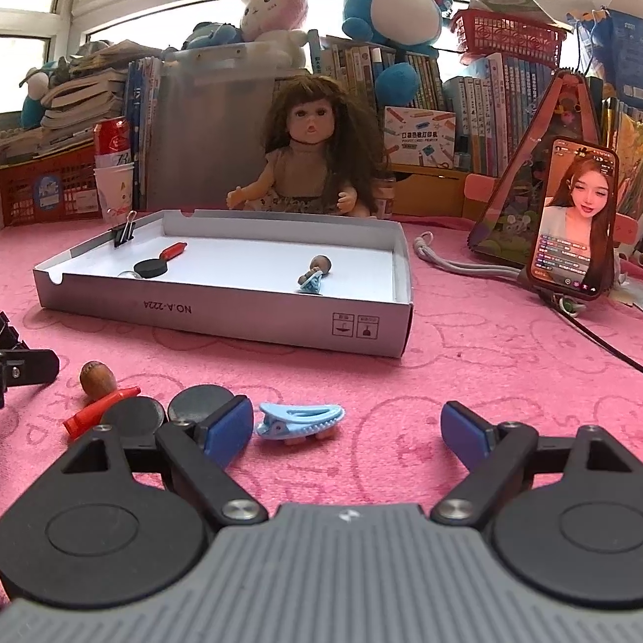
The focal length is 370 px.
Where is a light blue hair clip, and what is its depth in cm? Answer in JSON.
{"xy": [284, 423], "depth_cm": 14.5}
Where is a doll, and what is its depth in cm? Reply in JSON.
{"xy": [323, 141], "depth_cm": 48.1}
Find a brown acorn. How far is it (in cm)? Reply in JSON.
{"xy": [97, 380], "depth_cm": 15.5}
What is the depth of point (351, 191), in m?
0.491
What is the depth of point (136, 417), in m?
0.124
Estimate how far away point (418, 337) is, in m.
0.248
